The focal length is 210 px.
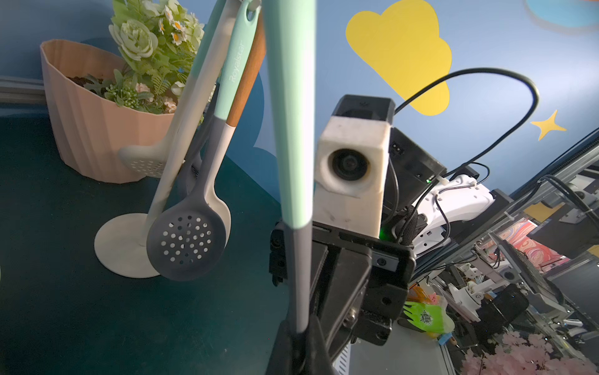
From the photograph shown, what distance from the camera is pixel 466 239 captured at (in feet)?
1.323

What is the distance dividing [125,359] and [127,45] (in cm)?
42.6

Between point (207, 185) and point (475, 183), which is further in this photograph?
point (475, 183)

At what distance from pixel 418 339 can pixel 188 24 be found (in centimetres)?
103.6

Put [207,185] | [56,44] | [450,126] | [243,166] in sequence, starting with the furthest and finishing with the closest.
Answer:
[243,166], [450,126], [56,44], [207,185]

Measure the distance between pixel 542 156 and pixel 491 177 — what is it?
0.122 meters

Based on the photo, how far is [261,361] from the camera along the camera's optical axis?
0.384 metres

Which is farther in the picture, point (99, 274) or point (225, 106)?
point (99, 274)

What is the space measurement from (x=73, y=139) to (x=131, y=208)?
0.138m

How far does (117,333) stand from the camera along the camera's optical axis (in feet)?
0.957

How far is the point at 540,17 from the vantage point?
1.615ft

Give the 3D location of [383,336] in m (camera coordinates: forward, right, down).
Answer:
(0.148, 0.063, 0.088)

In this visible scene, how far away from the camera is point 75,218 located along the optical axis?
1.156 feet

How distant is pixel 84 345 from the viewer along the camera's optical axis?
0.267m

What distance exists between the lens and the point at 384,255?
157 mm

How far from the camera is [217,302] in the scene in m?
0.404

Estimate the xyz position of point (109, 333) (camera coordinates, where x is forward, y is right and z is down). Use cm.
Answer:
(28.8, -25.8, 16.7)
